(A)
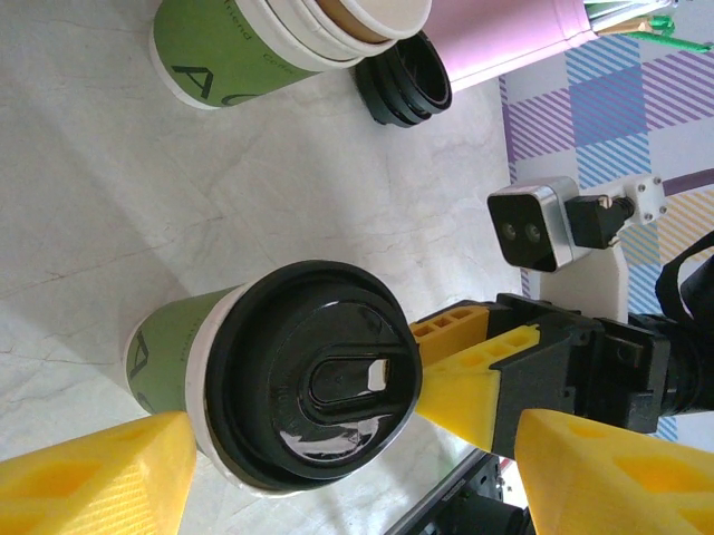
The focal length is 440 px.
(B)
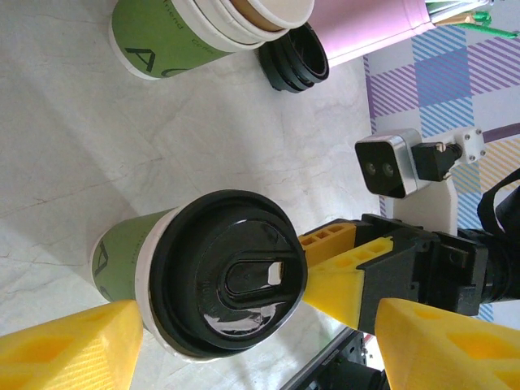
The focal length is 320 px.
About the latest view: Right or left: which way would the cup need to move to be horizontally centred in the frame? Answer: right
